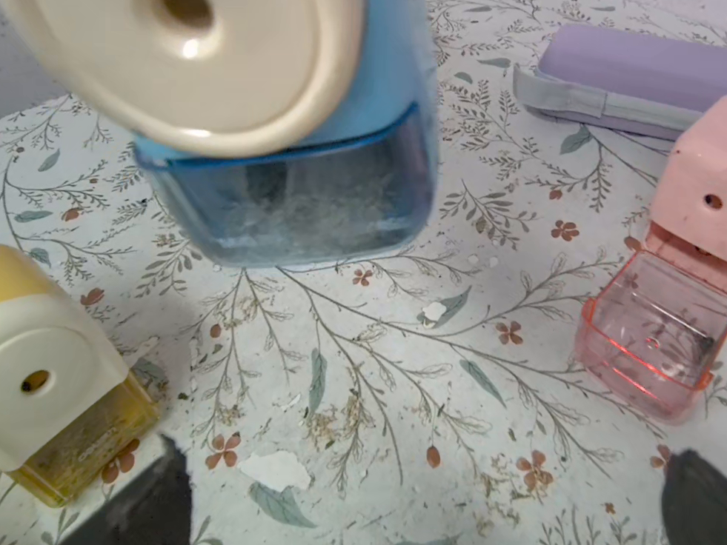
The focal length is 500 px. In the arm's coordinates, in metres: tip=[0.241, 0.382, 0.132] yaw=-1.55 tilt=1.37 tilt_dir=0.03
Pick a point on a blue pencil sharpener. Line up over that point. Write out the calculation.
Blue pencil sharpener: at (204, 2)
Spot straight below the gripper: below the picture
Error right in the picture: about -0.030 m
Error up in the picture: about 0.031 m
Picture right, in the arm's axes = (cos(yaw), sin(yaw)) = (cos(-1.55), sin(-1.55)) = (0.021, -1.000)
Picture up, in the arm's axes = (-sin(yaw), cos(yaw)) = (1.000, 0.021)
Move = error right * picture right + error up * picture up = -0.030 * (0.021, -1.000) + 0.031 * (1.000, 0.021) = (0.030, 0.031) m
Target = tip + move = (0.241, 0.382) + (0.030, 0.031) = (0.271, 0.413) m
Distance to move = sqrt(0.030^2 + 0.031^2) = 0.043 m
Already lined up (within 0.02 m)? 0.043 >= 0.02, so no
